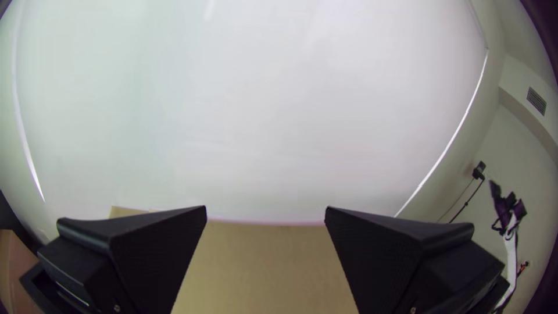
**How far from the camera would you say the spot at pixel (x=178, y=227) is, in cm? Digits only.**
7.5

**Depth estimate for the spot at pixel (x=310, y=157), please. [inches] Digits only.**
22.3

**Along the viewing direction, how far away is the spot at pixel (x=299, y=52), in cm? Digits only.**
37.8

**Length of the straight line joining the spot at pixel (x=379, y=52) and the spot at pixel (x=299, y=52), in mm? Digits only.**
224

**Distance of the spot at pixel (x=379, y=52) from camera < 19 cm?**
Nope

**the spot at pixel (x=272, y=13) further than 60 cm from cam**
Nope

